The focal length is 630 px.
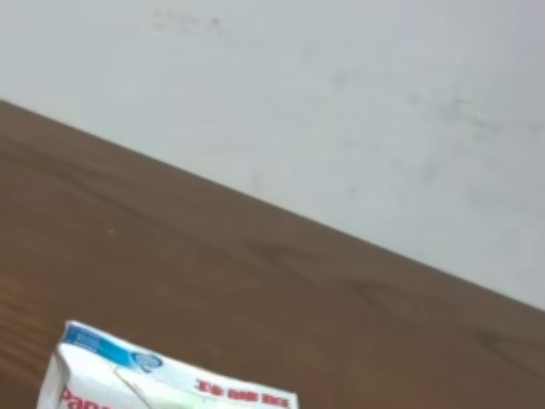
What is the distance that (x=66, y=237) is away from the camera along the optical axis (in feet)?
1.487

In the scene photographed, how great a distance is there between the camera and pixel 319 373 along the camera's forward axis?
1.380 feet

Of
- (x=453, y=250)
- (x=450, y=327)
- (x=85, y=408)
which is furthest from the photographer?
(x=453, y=250)

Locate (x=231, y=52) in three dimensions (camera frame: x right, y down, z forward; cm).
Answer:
(-4.0, -14.0, 59.4)

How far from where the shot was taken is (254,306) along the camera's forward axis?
46.4cm

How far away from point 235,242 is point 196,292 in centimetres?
10.0

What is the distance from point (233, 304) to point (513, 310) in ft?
0.997

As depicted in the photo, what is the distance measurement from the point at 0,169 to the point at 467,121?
0.409 m

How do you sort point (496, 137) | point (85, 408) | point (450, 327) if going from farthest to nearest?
point (496, 137)
point (450, 327)
point (85, 408)

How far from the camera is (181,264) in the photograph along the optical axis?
479 millimetres

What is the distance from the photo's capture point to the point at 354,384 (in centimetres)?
42.4

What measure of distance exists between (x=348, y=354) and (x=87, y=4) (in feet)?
1.323

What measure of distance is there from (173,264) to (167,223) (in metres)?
0.062

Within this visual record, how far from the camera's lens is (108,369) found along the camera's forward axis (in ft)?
0.917

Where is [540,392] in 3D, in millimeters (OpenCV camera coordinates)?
(205, 146, 505)

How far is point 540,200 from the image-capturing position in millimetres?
606

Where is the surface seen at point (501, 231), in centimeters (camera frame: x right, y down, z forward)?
(21.1, 2.7, 62.1)

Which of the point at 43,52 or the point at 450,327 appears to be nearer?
the point at 450,327

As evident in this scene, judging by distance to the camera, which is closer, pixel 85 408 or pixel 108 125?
pixel 85 408

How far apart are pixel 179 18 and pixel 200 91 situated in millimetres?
69

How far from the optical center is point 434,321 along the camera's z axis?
54.5 centimetres

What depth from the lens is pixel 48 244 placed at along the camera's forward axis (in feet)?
1.436
